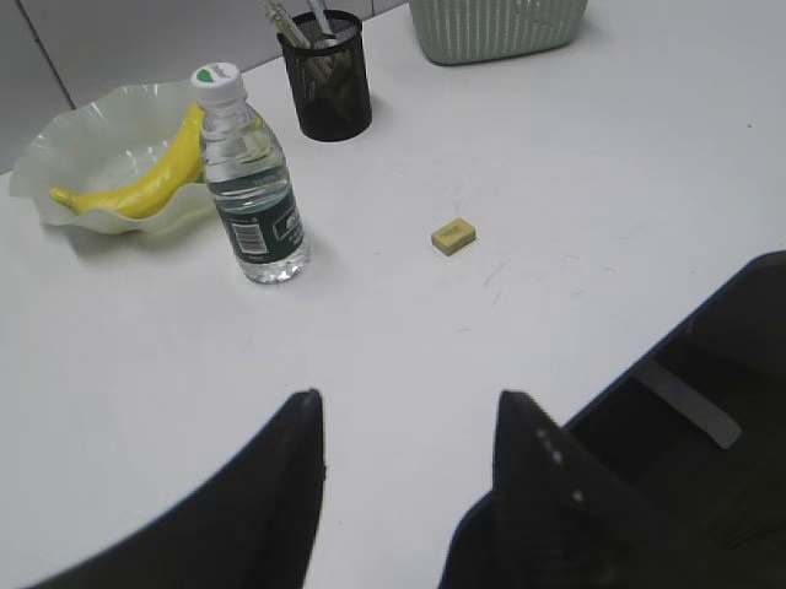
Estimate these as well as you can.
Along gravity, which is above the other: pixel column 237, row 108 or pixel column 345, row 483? Pixel column 237, row 108.
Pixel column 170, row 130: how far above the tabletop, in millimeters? 16 millimetres.
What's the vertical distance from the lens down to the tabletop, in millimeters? 352 millimetres.
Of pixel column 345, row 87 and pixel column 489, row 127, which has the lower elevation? Pixel column 489, row 127.
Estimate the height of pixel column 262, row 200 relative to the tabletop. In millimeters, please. 84 millimetres.
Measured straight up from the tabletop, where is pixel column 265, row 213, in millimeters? 74 millimetres.
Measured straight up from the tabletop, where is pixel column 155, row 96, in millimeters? 45 millimetres.
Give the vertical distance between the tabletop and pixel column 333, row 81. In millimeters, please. 63 millimetres.
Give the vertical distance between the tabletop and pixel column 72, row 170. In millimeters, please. 22 millimetres.
